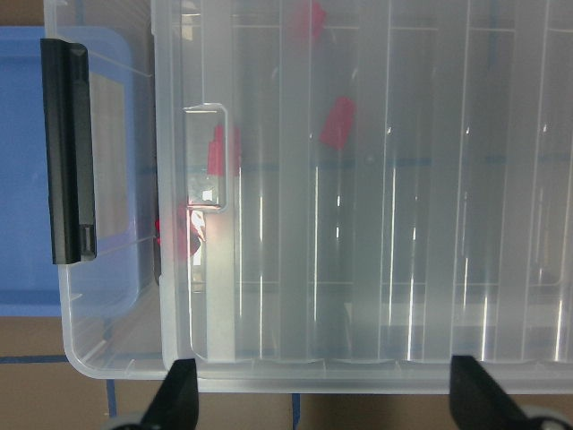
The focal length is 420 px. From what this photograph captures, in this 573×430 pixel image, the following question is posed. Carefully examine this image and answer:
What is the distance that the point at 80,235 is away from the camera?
0.34 m

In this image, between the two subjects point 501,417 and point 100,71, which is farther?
point 100,71

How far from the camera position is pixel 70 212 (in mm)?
336

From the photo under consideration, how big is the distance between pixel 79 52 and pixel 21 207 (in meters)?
0.26

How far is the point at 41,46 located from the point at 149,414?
0.31m

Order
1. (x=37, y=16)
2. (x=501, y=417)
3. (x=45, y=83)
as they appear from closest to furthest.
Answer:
(x=501, y=417) < (x=45, y=83) < (x=37, y=16)

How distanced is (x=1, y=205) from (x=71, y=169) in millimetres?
240

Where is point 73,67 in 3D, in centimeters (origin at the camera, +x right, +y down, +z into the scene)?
(-17.3, -11.6, 32.8)

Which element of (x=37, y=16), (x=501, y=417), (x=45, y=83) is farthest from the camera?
(x=37, y=16)

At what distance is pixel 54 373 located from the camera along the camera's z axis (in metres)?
0.52

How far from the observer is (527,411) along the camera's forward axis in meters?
0.11

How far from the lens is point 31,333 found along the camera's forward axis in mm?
508

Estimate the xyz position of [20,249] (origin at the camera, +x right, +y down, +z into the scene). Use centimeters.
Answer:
(-33.2, 4.2, 50.5)

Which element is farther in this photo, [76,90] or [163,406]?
[76,90]

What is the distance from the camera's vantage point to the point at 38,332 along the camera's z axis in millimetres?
507

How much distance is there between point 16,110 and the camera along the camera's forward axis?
48.3 cm

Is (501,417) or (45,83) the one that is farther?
(45,83)

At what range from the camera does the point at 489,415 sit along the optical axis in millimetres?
117

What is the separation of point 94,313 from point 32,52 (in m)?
0.31

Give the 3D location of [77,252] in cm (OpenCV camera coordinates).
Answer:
(-17.6, 3.0, 34.1)

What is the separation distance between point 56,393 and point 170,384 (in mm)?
502

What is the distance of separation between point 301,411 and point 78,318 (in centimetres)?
30.5

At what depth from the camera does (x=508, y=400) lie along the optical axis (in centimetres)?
11.7
